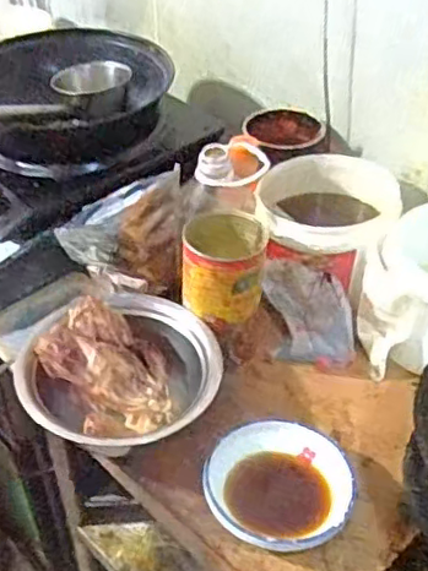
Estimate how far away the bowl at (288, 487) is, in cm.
80.5
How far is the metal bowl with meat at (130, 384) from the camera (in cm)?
87.8
